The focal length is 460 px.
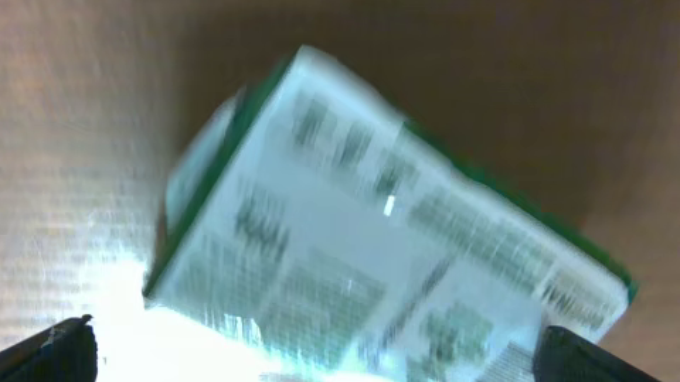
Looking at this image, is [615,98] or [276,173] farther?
[615,98]

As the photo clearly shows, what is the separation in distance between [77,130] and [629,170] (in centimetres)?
13.5

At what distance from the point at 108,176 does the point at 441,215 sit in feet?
0.262

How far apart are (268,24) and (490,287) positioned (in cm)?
7.4

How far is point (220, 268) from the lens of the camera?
0.284 feet

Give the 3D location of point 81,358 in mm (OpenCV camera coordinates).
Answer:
(-52, 34, 88)

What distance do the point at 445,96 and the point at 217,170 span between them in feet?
0.187

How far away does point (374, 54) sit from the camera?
0.351ft

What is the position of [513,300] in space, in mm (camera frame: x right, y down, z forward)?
(34, 22, 93)

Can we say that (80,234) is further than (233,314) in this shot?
Yes

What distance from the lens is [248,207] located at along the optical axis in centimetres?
8.4

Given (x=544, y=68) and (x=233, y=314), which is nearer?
(x=233, y=314)

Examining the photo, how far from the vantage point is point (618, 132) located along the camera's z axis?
0.114 meters

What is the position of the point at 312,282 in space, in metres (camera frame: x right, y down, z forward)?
(-0.005, 0.018, 0.089)

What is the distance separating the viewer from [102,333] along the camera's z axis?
119 mm

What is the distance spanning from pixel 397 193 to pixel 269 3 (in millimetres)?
53

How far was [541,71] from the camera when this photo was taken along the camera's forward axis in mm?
110

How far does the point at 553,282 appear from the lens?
9.3cm

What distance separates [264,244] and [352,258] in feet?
0.056

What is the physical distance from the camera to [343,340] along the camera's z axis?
3.64 inches

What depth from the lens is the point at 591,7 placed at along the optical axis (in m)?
0.107
